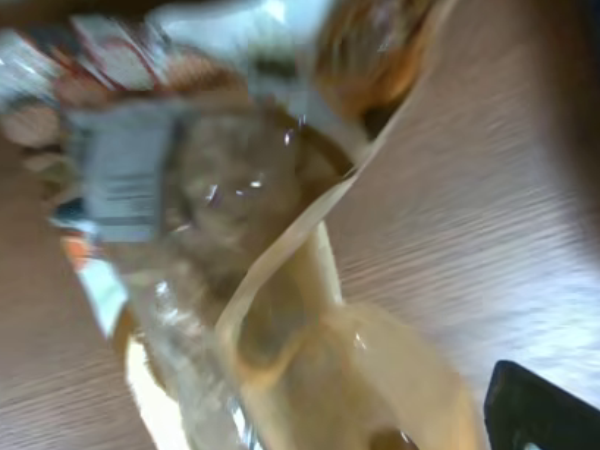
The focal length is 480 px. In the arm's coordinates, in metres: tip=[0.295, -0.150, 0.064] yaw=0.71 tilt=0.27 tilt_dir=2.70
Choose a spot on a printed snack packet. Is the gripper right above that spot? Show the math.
Printed snack packet: at (162, 84)
Going straight down, the gripper lands at: (261, 302)
Gap right in the image ≈ -0.027 m
Gap up in the image ≈ 0.061 m
Image right, in the arm's axes = (cos(yaw), sin(yaw)) = (cos(0.71), sin(0.71)) = (0.758, 0.652)
Image up, in the arm's axes = (-sin(yaw), cos(yaw)) = (-0.652, 0.758)
Move = gap right * image right + gap up * image up = -0.027 * (0.758, 0.652) + 0.061 * (-0.652, 0.758) = (-0.060, 0.029) m
Target = tip + move = (0.295, -0.150) + (-0.060, 0.029) = (0.235, -0.121) m
Distance to move = sqrt((-0.060)^2 + 0.029^2) = 0.067 m
Lined up (within 0.02 m)? 0.067 >= 0.02, so no
